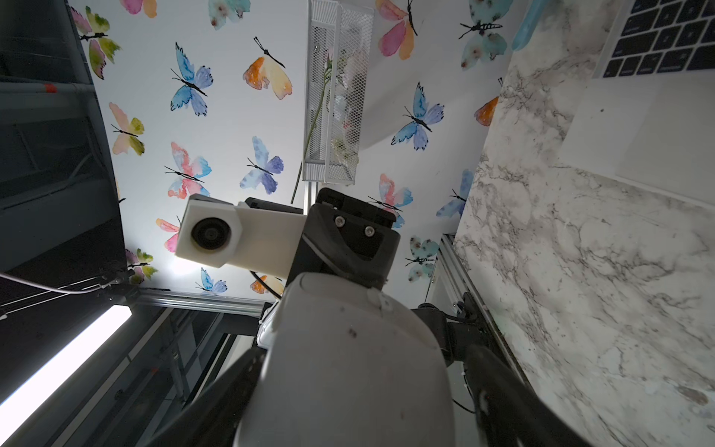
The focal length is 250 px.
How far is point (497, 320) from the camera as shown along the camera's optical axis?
1.469 ft

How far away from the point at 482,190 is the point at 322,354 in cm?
55.0

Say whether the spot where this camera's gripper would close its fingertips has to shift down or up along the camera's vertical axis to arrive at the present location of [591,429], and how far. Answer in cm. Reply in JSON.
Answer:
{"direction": "down", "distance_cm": 15.8}

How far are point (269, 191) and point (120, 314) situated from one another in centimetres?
53.9

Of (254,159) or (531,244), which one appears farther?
(254,159)

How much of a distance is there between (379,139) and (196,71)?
45.7cm

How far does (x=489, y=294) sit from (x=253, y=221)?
459 mm

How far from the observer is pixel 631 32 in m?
0.261

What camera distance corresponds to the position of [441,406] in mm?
76

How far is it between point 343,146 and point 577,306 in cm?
40.3

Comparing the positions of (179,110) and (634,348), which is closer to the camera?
(634,348)

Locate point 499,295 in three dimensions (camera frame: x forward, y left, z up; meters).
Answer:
(0.448, -0.251, -0.123)

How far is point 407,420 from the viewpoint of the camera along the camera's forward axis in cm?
6.9

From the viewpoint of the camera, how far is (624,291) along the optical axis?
250mm

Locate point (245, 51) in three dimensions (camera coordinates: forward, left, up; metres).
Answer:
(0.565, 0.258, 0.359)

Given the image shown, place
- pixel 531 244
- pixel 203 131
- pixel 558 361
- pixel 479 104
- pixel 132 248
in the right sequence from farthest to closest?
pixel 132 248 > pixel 203 131 > pixel 479 104 > pixel 531 244 > pixel 558 361

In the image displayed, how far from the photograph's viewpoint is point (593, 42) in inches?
12.24

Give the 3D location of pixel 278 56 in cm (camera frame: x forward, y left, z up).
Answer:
(56.5, 18.2, 34.9)

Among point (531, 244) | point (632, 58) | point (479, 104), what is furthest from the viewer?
point (479, 104)

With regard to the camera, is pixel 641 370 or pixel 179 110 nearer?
pixel 641 370

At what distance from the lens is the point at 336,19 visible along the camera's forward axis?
14.31 inches

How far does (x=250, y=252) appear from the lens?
182mm

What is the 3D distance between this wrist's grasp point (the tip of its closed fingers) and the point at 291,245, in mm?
118

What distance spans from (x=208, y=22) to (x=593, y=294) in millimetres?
811

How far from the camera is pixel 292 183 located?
26.71 inches

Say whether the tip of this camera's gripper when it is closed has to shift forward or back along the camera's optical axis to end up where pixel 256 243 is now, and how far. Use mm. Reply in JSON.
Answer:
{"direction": "forward", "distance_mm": 87}

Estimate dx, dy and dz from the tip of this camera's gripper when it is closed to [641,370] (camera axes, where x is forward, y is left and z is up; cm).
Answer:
(13.5, -25.9, -7.7)
